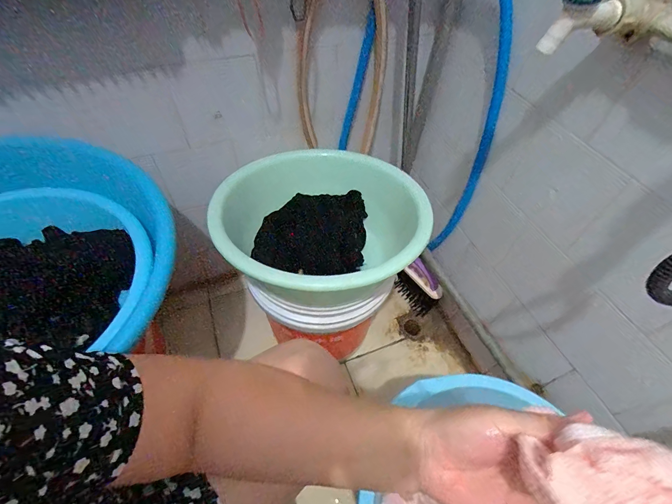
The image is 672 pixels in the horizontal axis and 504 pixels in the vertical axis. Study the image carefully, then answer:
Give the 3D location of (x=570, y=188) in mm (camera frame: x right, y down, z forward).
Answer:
(353, -96, 497)

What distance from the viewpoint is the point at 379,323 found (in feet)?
3.073

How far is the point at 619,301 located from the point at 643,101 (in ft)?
0.852

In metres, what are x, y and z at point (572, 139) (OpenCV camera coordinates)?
(0.337, -0.160, 0.470)

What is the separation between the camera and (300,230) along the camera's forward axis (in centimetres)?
65.1

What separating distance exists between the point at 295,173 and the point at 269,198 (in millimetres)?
73

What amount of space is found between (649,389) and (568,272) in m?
0.180

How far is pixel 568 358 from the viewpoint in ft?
1.849

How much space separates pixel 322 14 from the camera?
0.549 m

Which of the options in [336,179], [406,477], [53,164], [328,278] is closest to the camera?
[406,477]

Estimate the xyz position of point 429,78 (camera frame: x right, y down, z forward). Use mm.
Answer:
(191, -353, 673)

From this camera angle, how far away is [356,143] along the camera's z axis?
0.771 meters

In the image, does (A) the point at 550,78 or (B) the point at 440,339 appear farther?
(B) the point at 440,339

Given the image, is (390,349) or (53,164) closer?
(53,164)

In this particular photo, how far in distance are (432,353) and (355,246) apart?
41.2 cm

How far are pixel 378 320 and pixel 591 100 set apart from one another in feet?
2.224

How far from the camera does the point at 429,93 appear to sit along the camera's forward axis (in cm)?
69.5

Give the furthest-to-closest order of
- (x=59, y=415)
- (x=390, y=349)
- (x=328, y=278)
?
(x=390, y=349) > (x=328, y=278) > (x=59, y=415)

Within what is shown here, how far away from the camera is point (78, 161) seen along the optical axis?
516 millimetres

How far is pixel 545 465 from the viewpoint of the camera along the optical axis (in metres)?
0.183

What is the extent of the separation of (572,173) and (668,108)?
144 millimetres

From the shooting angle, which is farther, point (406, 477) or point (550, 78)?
point (550, 78)

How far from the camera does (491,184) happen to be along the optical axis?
654mm
